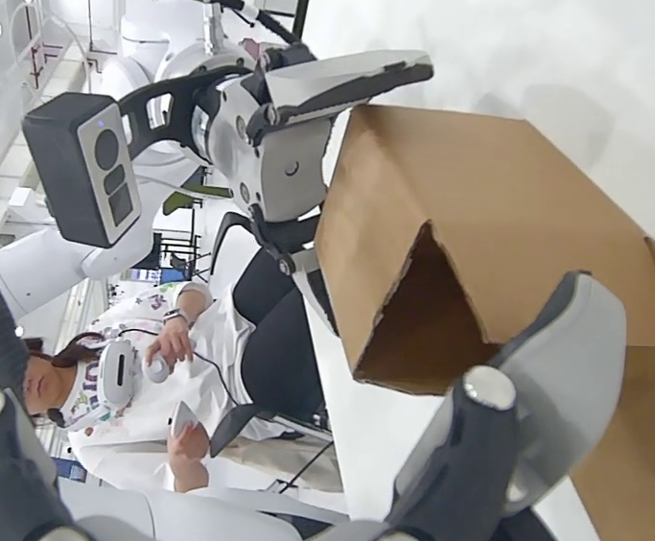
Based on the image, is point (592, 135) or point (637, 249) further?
point (592, 135)

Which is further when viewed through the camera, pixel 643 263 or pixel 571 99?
pixel 571 99

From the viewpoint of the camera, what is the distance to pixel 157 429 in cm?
97.9

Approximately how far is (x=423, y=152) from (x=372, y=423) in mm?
260

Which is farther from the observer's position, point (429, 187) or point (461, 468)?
point (429, 187)

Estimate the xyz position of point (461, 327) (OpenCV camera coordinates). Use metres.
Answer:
(0.053, 0.021, 0.190)

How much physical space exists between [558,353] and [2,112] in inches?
262.33

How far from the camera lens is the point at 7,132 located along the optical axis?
202.34 inches

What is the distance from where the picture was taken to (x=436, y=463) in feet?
0.245

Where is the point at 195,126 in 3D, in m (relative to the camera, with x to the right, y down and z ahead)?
(-0.079, -0.089, 0.264)

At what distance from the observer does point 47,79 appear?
552.2 centimetres

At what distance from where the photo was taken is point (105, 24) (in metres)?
5.299

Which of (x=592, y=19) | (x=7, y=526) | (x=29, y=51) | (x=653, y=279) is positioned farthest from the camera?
(x=29, y=51)

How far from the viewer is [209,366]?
1003 millimetres

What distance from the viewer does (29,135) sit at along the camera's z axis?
17.4cm

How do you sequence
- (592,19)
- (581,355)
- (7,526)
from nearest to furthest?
(7,526), (581,355), (592,19)

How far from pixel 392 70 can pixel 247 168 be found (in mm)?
91

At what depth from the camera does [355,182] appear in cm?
18.7

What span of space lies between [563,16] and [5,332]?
0.226 m

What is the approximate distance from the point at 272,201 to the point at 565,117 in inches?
5.38

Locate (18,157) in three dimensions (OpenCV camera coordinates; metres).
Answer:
(-3.822, -1.421, 5.095)

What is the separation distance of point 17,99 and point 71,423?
6.008 metres

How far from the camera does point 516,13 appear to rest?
214 mm
